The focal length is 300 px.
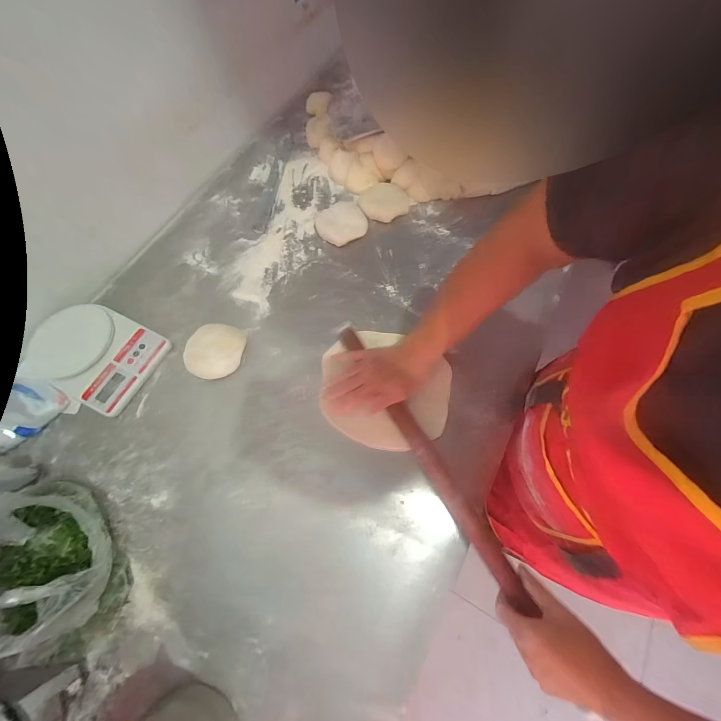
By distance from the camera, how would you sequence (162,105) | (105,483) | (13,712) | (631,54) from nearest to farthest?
(13,712)
(105,483)
(631,54)
(162,105)

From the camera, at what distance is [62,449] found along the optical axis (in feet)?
1.59

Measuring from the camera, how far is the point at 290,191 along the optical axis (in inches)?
26.79

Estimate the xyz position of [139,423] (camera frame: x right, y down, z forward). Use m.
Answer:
(-0.361, 0.104, 0.498)

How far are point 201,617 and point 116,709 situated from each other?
125 millimetres

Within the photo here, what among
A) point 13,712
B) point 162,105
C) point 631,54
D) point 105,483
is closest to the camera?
point 13,712

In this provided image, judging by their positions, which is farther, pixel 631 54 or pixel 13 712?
pixel 631 54

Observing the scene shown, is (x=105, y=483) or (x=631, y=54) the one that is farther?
(x=631, y=54)

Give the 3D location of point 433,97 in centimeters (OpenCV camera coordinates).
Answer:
(12.6, -45.3, 52.4)

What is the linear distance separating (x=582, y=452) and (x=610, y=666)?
0.804 feet

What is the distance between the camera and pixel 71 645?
0.37 meters

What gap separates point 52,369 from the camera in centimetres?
49.9

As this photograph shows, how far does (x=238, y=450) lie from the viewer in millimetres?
478

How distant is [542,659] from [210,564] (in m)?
0.42

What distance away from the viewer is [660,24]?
0.48m

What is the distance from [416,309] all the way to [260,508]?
41.3 cm

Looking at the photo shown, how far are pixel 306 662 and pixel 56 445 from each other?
494 mm

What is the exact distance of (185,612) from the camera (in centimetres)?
40.4

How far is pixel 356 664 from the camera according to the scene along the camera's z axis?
0.38 m

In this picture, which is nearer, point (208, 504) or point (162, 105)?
point (208, 504)

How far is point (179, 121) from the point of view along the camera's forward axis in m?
0.63

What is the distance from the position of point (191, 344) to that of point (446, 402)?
427 millimetres

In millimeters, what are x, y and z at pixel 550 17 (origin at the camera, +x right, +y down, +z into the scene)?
(264, -477, 423)
